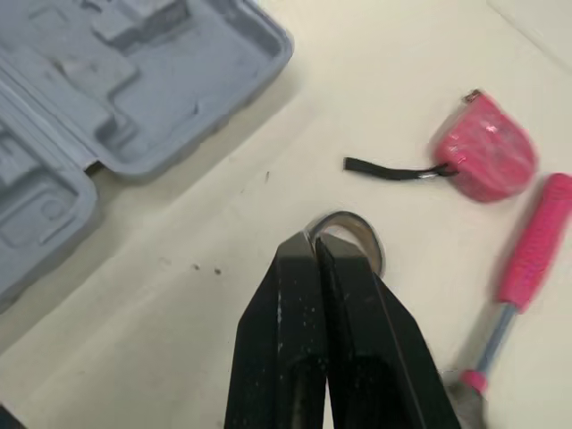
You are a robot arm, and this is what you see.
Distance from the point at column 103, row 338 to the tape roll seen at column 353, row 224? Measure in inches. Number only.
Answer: 4.9
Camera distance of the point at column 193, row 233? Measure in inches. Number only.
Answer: 6.5
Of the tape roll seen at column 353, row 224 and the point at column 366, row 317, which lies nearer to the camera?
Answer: point at column 366, row 317
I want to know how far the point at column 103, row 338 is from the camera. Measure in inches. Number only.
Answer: 5.7
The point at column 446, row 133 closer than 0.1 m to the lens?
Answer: No
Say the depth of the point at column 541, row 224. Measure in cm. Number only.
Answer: 20.0
